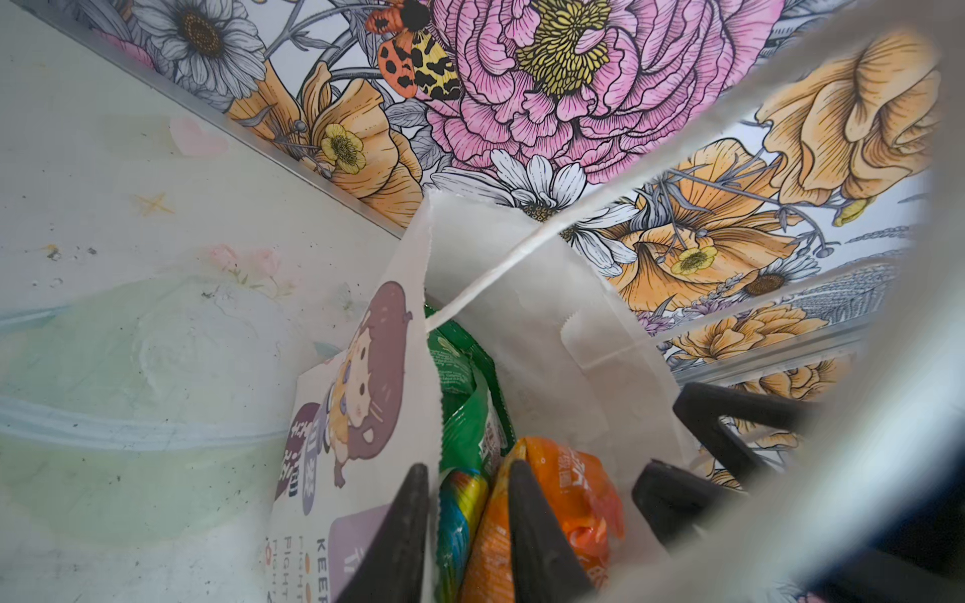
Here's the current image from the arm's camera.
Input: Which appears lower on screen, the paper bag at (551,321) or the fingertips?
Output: In the image, the fingertips appear lower than the paper bag at (551,321).
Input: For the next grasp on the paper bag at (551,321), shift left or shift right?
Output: Right.
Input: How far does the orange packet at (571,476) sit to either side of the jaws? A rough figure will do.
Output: About 2in to the right, I think.
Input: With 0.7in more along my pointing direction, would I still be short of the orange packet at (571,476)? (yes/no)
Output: yes
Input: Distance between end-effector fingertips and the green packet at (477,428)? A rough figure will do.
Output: The green packet at (477,428) is 3in away.
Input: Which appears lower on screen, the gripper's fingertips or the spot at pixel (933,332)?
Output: The gripper's fingertips are lower in the picture.
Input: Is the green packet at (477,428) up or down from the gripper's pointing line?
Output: You'd move down.
